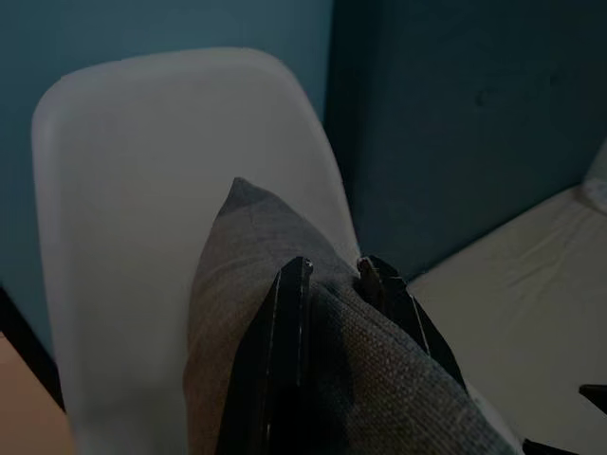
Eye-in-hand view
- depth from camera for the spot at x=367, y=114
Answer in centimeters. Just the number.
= 46.2
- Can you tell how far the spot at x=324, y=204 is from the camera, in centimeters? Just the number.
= 52.2
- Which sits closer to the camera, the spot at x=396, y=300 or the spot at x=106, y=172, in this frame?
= spot at x=396, y=300
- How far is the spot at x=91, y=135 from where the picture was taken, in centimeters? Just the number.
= 33.1
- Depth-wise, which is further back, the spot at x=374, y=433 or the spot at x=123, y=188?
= spot at x=123, y=188
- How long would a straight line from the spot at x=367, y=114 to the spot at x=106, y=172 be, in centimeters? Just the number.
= 29.2
